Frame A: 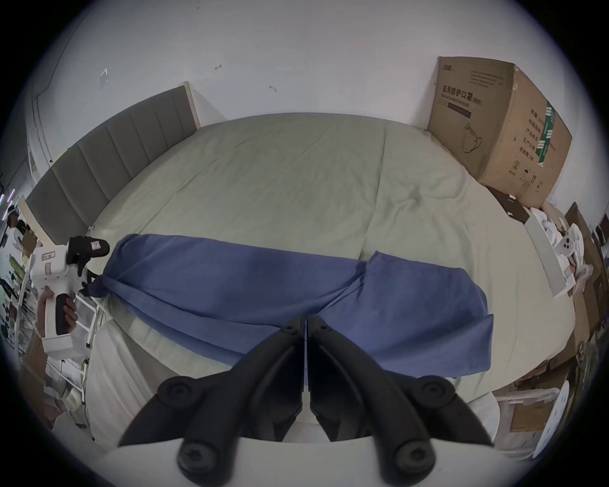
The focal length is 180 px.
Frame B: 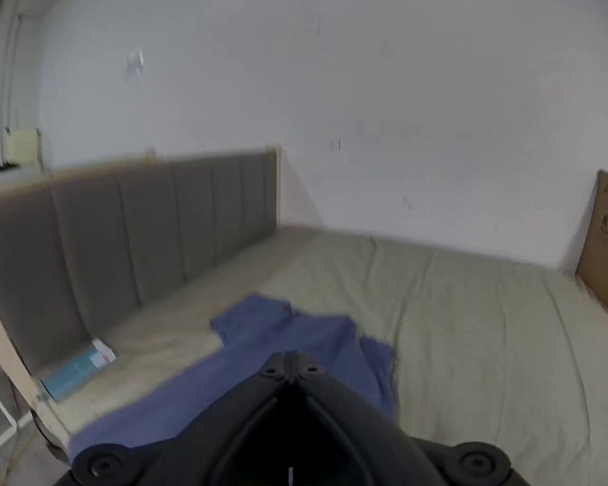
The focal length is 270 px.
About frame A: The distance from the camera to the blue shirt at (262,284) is 230 millimeters.
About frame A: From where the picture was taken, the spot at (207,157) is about 527 millimeters away.
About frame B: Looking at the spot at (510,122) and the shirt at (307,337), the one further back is the spot at (510,122).
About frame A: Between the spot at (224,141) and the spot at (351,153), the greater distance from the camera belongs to the spot at (224,141).
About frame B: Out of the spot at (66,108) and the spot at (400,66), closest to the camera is the spot at (400,66).
